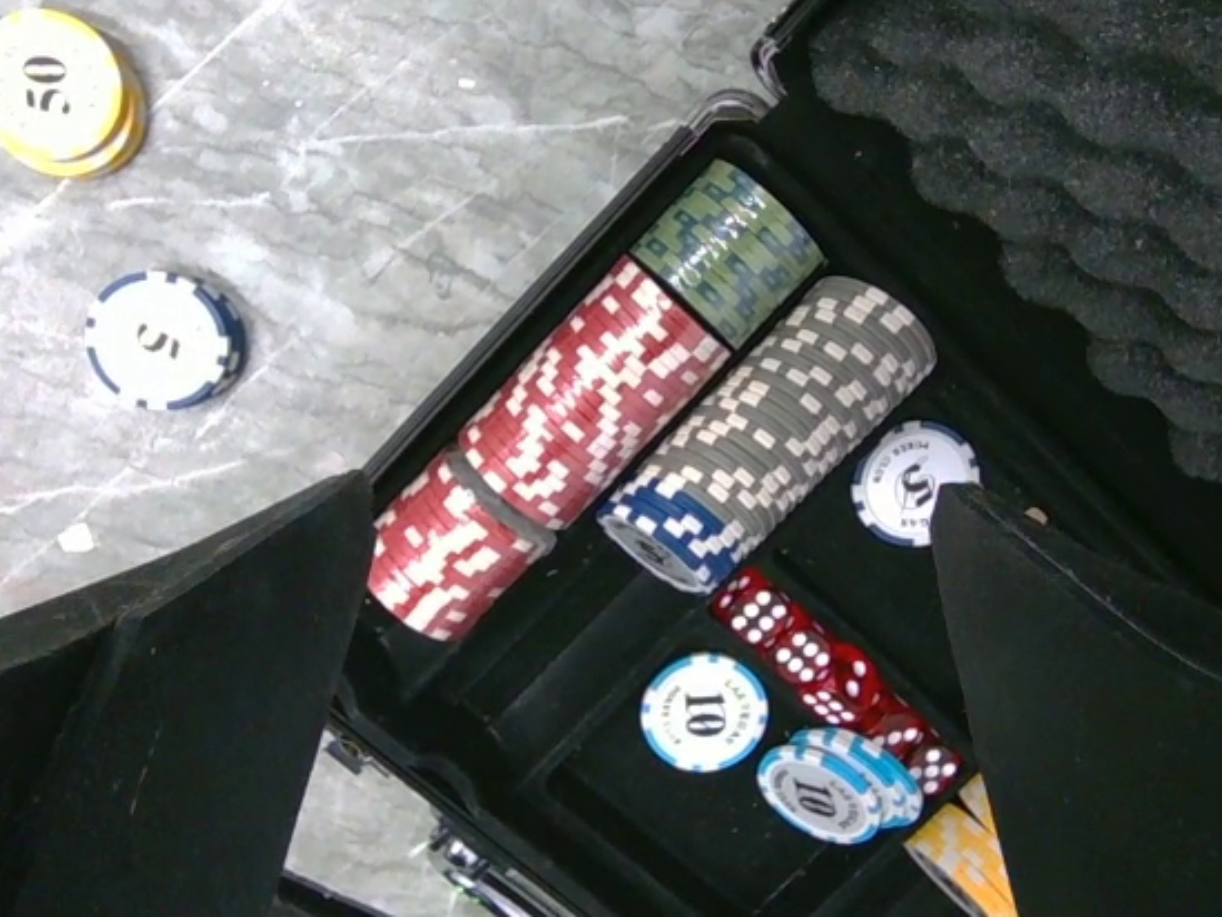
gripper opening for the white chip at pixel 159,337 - 4.3 cm
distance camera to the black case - 30.1 cm
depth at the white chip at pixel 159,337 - 27.6 cm
